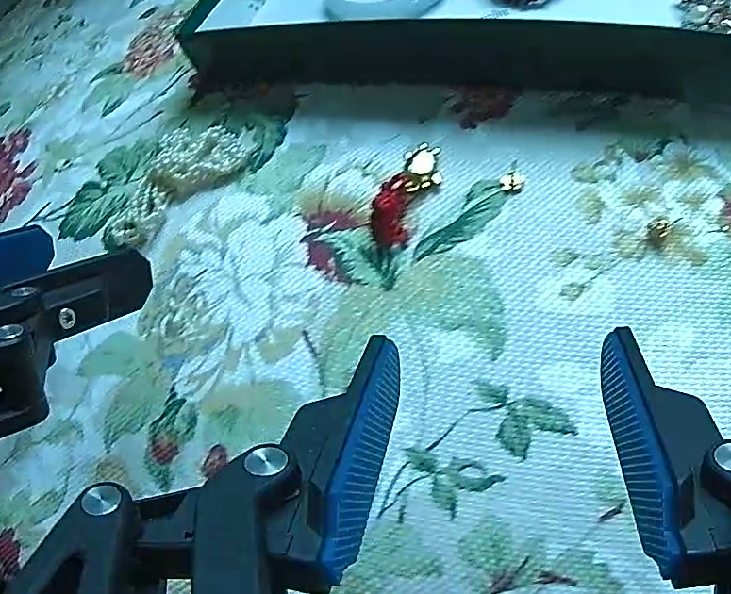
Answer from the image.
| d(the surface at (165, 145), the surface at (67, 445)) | 13.6 cm. |
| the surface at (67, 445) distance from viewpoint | 20.5 cm. |
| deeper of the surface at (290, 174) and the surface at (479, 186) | The surface at (290, 174). |
